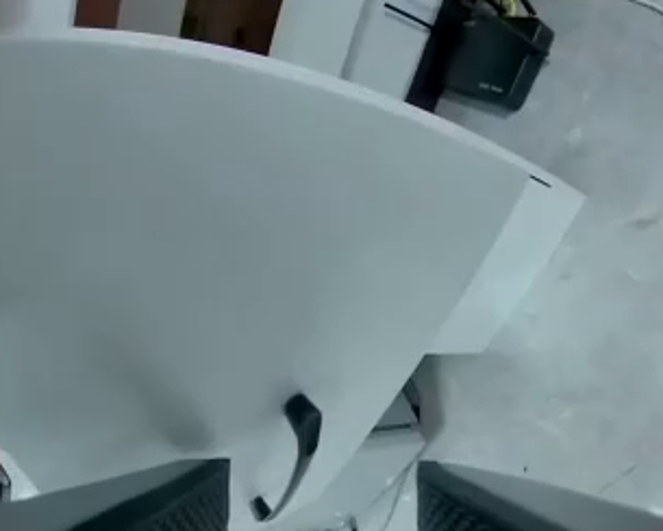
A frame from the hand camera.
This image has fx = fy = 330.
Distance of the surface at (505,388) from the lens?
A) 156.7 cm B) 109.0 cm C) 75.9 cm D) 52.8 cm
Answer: D
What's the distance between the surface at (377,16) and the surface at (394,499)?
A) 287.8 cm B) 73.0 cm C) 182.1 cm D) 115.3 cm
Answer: D
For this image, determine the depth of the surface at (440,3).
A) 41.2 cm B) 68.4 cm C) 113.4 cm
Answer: B
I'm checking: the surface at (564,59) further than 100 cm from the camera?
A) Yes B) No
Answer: B
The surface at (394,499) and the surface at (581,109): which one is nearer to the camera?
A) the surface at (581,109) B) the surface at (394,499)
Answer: A
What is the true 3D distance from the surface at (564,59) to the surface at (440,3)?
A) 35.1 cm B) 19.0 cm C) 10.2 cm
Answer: A
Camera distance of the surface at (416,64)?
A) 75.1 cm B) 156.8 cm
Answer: A
